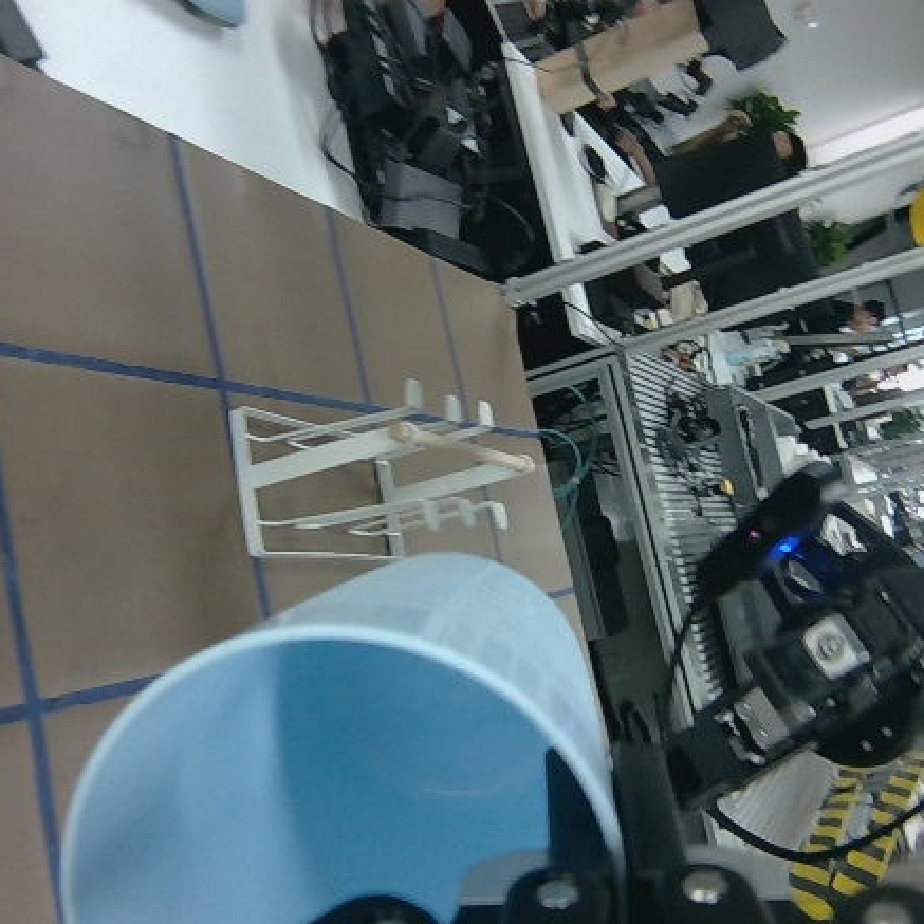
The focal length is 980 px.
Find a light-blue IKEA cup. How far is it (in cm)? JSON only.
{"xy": [347, 751], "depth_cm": 20.7}
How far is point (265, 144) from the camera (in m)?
1.158
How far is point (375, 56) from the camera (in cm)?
129.7
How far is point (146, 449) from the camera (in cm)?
76.1
